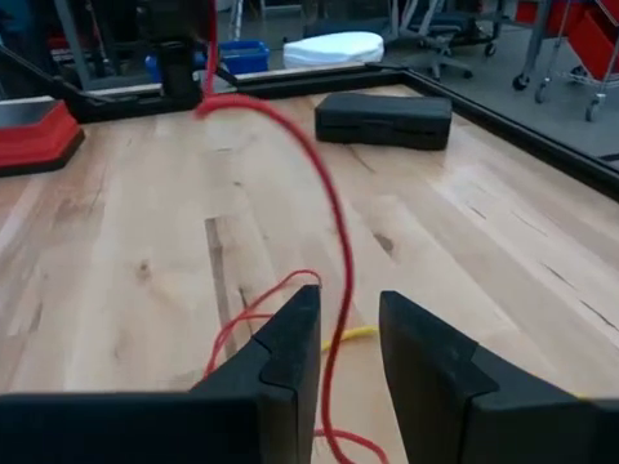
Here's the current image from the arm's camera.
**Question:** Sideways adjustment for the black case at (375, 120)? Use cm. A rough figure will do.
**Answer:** Something like 6 cm right.

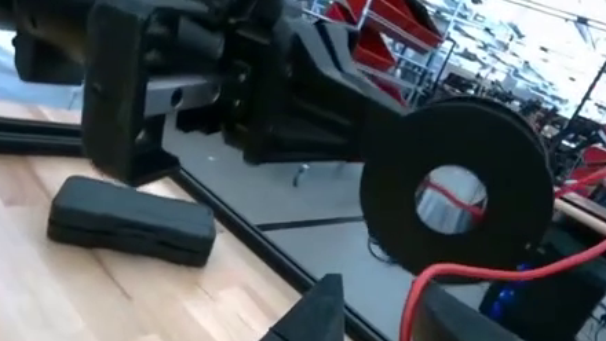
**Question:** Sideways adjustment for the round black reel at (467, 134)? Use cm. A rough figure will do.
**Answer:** Something like 3 cm right.

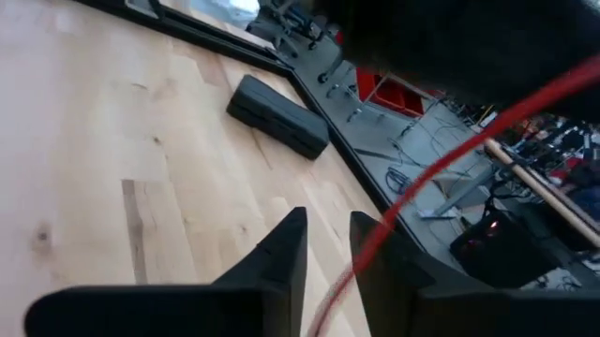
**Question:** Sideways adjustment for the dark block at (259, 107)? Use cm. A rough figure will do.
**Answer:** Something like 7 cm left.

